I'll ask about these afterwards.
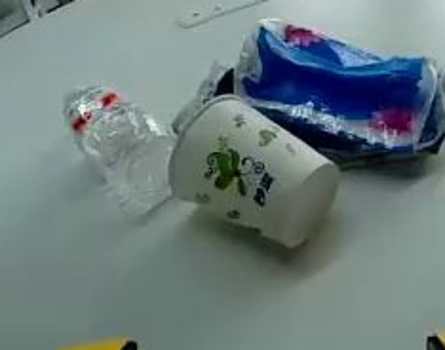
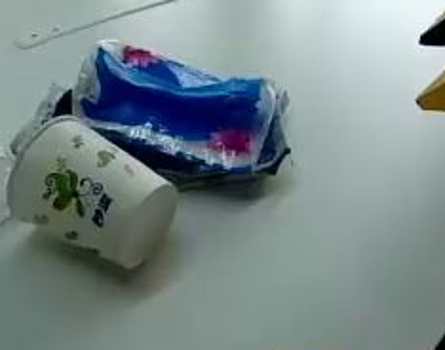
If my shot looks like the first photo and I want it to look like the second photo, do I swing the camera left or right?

right

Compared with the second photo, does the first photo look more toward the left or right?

left

